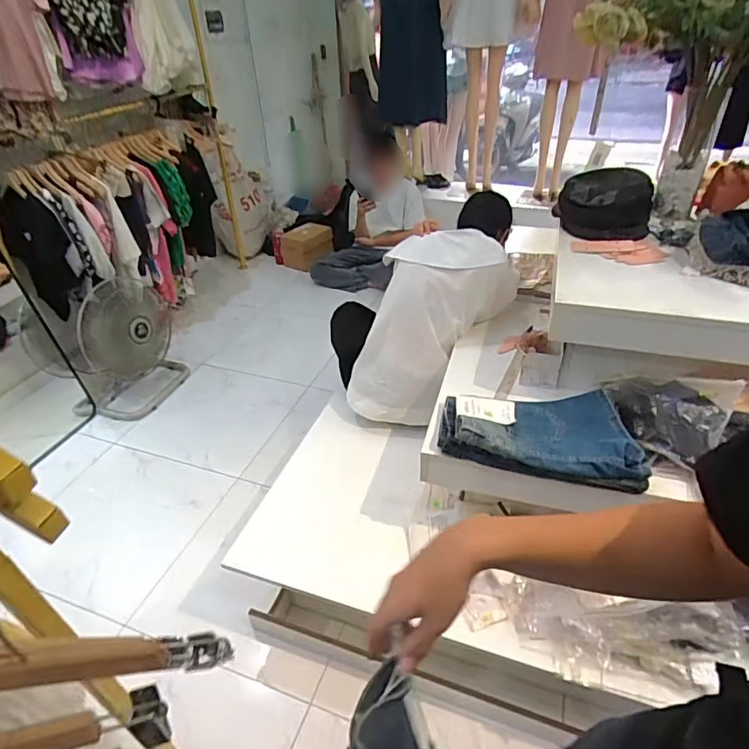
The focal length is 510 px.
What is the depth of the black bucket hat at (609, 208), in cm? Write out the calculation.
Edge pixels: (552, 209), (652, 209)
True size ≈ 27.2 cm
Size in pixels = 652 − 552 = 100 px
Distance from the camera = focal length × true size ÷ size in pixels = 510 × 27.2 ÷ 100 = 138.7 cm
